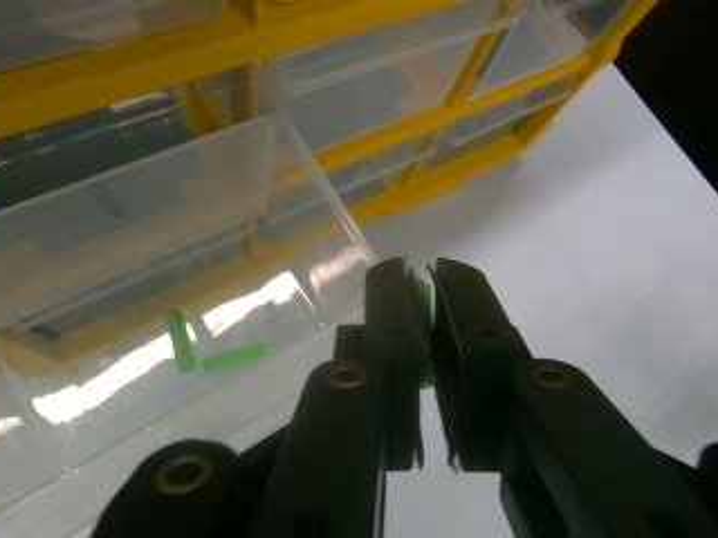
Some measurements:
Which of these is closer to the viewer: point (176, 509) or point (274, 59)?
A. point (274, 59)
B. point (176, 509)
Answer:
B
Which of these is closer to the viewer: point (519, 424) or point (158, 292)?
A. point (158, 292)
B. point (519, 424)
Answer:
B
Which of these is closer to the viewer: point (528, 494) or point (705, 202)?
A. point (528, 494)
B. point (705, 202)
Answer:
A
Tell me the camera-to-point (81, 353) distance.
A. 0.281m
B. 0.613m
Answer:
A
